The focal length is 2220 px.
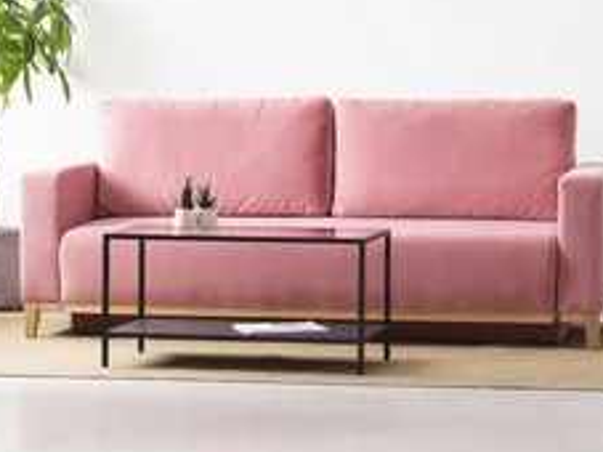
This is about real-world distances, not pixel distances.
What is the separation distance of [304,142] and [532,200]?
2.93ft

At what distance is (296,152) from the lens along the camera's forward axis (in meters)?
8.40

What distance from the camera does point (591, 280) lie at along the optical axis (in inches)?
302

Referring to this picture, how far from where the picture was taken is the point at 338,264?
7715mm

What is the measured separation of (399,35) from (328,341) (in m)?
2.18

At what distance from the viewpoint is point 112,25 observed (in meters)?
9.08

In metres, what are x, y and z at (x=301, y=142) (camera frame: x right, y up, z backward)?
(0.00, 0.32, -8.41)

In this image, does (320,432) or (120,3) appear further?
(120,3)

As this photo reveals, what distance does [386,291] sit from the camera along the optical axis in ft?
23.9

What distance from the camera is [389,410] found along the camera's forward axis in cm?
645

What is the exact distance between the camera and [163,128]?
27.7 feet

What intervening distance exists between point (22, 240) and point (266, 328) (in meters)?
1.25

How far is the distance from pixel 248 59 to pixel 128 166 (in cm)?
83

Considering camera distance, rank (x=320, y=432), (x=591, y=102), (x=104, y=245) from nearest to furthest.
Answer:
(x=320, y=432) → (x=104, y=245) → (x=591, y=102)

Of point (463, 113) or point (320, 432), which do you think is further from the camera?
point (463, 113)

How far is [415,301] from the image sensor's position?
7.74m

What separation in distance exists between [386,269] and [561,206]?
2.49ft

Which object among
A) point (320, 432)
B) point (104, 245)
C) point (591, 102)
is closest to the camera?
point (320, 432)

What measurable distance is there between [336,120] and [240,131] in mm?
371

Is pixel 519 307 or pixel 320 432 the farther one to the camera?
pixel 519 307

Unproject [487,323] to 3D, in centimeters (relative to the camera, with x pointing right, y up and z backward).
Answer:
(66, -34, -789)

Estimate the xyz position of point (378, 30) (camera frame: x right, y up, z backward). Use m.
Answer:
(0.31, 0.79, -8.91)

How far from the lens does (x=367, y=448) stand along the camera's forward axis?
583cm
